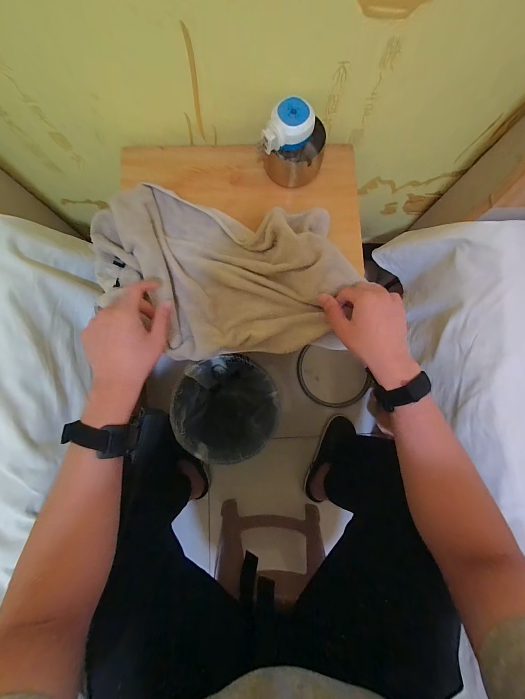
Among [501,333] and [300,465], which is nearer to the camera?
[501,333]

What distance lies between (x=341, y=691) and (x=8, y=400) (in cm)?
54.1

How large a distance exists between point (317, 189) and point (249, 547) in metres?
1.06

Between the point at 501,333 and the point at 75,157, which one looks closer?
the point at 501,333

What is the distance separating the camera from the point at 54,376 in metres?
0.45

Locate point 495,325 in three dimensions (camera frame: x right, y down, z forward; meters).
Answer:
(0.387, -0.039, 0.423)

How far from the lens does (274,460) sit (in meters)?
0.84

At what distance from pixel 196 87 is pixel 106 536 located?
0.60 m

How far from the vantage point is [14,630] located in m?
0.23

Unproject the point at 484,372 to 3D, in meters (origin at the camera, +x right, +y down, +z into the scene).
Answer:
(0.379, 0.039, 0.435)

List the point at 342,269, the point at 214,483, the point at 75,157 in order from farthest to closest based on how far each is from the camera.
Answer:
the point at 214,483 > the point at 75,157 > the point at 342,269

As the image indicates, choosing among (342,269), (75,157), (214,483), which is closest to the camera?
(342,269)

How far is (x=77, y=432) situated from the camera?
0.929ft

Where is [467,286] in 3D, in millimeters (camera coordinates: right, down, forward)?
(364, -113, 453)

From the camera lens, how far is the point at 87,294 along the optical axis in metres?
0.50

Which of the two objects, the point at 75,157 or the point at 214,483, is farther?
the point at 214,483

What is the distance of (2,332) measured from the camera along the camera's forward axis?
1.317ft

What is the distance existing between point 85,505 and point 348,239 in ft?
1.68

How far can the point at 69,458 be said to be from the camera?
10.86 inches

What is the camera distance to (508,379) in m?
0.42

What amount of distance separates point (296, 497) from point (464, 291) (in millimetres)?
708

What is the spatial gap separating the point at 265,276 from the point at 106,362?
0.813 feet

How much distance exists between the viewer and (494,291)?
1.388 feet
